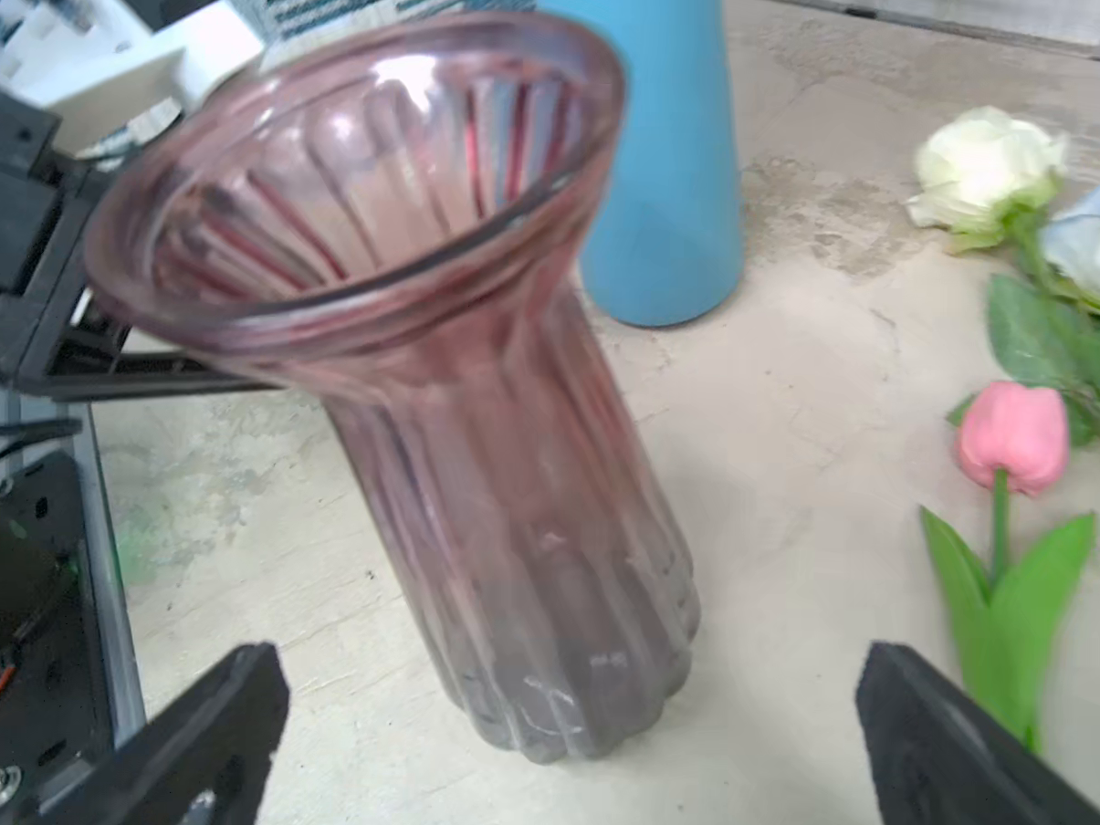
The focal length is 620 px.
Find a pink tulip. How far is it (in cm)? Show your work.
Location: (1016, 420)
Endpoints: (1007, 476), (1024, 386)
Size in the image = sqrt((1024 - 1007)^2 + (476 - 386)^2) = 92 px
Actual size ≈ 3.7 cm
Depth = focal length * actual size / size in the image = 620 * 3.7 / 92 = 24.9 cm
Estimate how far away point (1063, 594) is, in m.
0.215
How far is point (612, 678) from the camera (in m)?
0.188
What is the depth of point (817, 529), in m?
0.269
